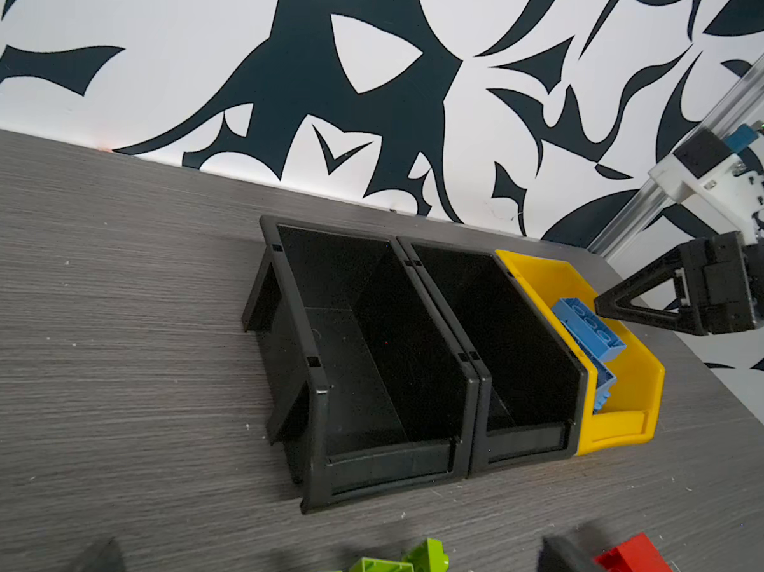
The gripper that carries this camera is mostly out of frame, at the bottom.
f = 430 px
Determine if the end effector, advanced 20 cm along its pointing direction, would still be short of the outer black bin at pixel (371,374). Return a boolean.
True

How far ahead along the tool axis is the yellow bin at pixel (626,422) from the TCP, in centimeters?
The approach-axis offset between the TCP and the yellow bin at pixel (626,422) is 24.1 cm.

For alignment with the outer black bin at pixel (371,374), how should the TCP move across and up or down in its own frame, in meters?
The in-plane displacement from the gripper axis to the outer black bin at pixel (371,374) amounts to 0.042 m to the right and 0.109 m down.

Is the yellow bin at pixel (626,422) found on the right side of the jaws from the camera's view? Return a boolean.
True

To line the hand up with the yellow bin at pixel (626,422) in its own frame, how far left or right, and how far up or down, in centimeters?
To line the gripper up with the yellow bin at pixel (626,422) in its own frame, it should move 27.2 cm to the right and 15.8 cm down.

